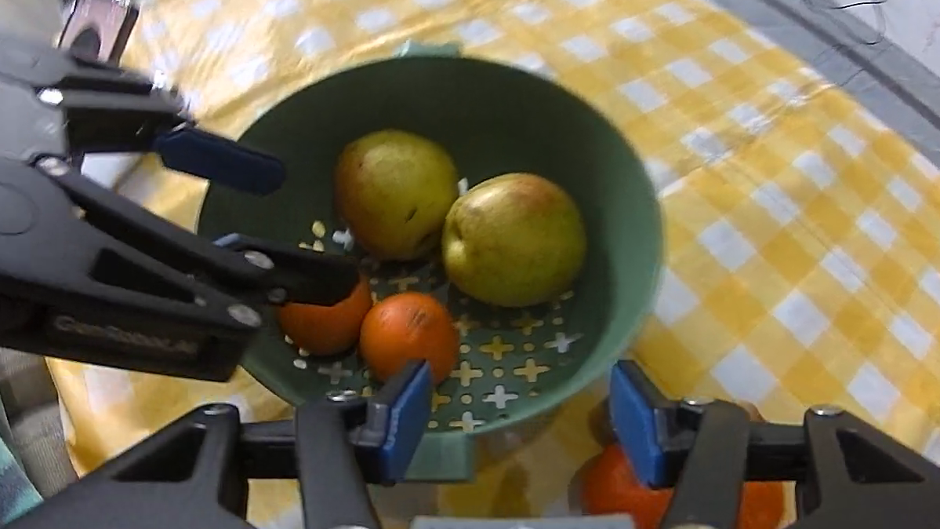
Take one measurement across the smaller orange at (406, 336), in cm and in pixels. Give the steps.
Physical size ≈ 4.4 cm
Opposite edges: (361, 333), (458, 341)
Apparent size = sqrt((458 - 361)^2 + (341 - 333)^2) = 97 px
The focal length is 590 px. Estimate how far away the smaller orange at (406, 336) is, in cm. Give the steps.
Depth = focal length * physical size / apparent size = 590 * 4.4 / 97 = 26.8 cm
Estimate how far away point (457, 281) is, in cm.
27.1
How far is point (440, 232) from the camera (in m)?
0.293
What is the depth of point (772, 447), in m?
0.085
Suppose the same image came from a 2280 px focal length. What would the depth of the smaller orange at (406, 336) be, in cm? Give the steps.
Depth = focal length * physical size / apparent size = 2280 * 4.4 / 97 = 103.4 cm
